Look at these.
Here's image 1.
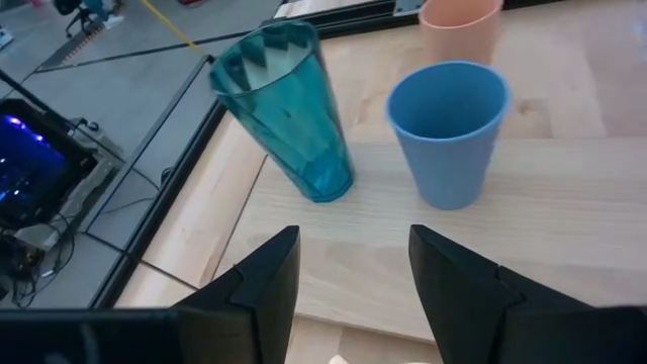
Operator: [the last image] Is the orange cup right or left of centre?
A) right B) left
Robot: A) right
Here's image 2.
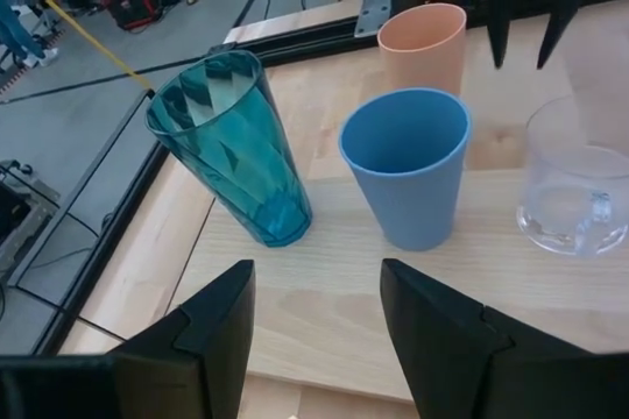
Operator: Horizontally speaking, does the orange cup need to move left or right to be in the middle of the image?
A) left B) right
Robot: A) left
